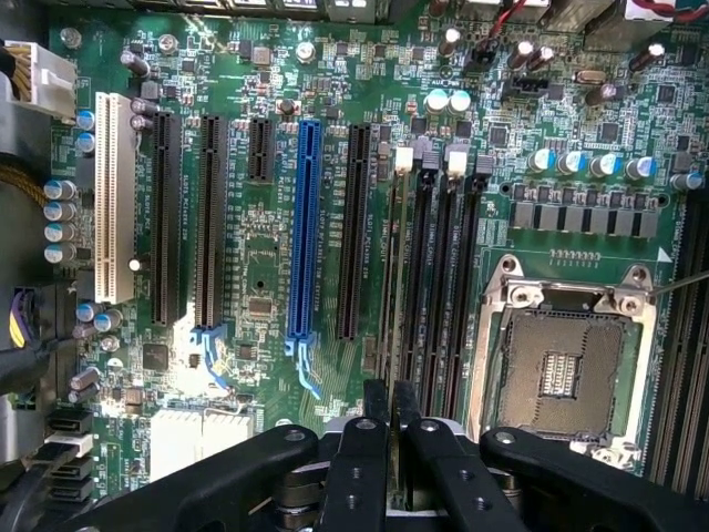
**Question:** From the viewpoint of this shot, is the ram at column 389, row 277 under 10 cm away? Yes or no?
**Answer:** no

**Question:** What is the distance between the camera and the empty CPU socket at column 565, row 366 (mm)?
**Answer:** The camera is 193 mm from the empty CPU socket at column 565, row 366.

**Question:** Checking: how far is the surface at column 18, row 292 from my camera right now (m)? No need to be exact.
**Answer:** Its depth is about 0.17 m.

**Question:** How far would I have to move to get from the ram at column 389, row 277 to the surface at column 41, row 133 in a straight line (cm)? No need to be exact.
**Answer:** My estimate is 16 cm.

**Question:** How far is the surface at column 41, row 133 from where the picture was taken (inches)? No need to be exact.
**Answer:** The camera is 7 in from the surface at column 41, row 133.

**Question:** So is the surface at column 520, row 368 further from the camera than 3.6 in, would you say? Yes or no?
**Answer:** yes

